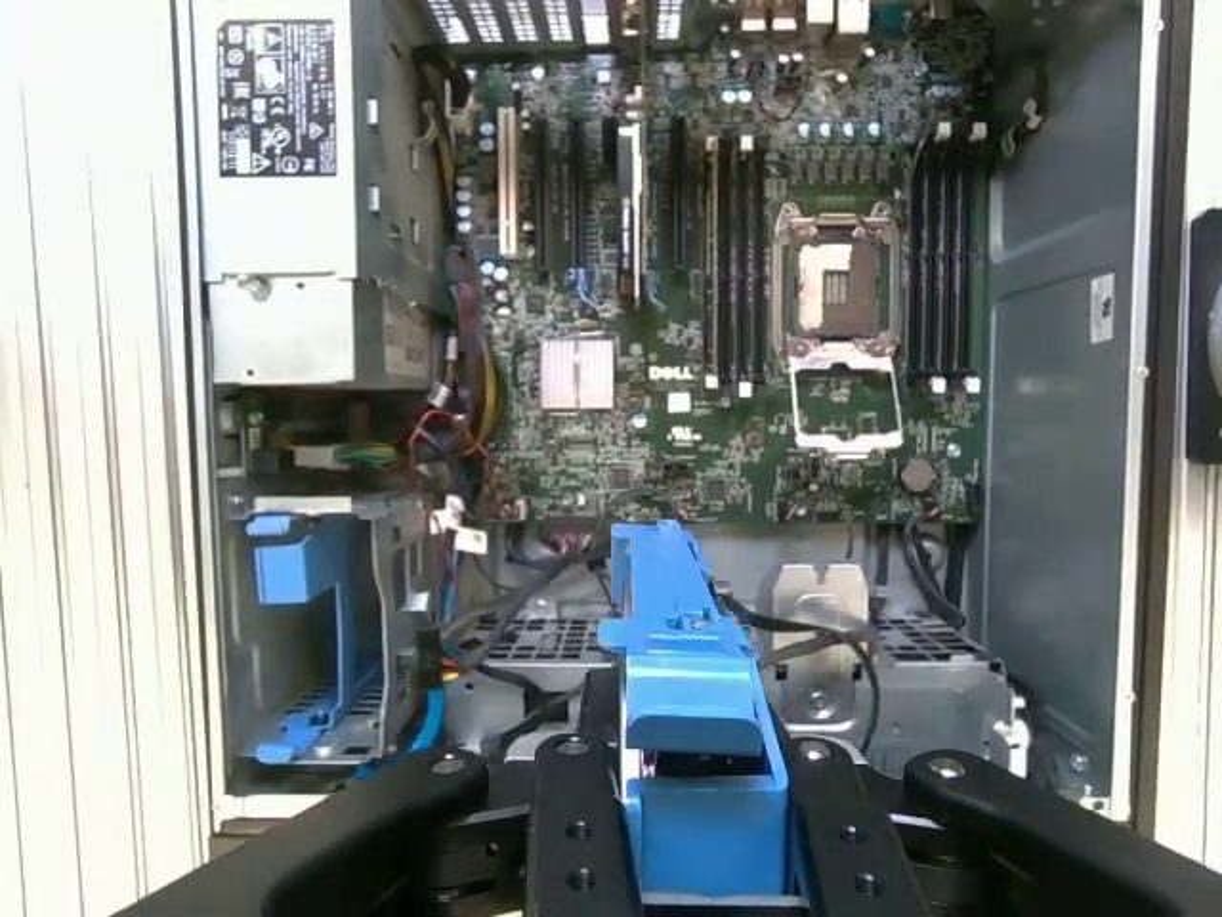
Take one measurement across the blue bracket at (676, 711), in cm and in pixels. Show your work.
True span ≈ 2.1 cm
Edges: (625, 720), (765, 698)
Span in the image = sqrt((765 - 625)^2 + (720 - 698)^2) = 142 px
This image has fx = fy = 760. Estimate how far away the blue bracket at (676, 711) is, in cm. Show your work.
Depth = focal length * true span / span in the image = 760 * 2.1 / 142 = 11.2 cm
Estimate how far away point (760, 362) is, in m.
0.460
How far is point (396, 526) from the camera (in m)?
0.373
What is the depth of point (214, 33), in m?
0.315
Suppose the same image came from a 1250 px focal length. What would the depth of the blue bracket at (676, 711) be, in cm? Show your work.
Depth = focal length * true span / span in the image = 1250 * 2.1 / 142 = 18.5 cm
